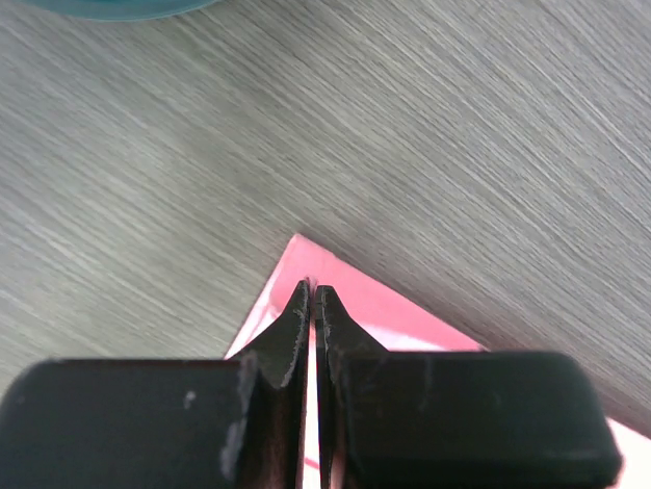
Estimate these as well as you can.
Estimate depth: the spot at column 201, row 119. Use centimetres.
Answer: Depth: 20.1 centimetres.
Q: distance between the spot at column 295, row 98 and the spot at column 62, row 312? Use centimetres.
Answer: About 15.8 centimetres.
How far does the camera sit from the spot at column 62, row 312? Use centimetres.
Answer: Depth: 20.1 centimetres.
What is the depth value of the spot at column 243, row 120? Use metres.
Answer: The depth is 0.204 metres.
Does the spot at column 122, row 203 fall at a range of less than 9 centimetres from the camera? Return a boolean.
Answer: False
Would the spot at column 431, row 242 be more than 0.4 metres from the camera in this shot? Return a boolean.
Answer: False
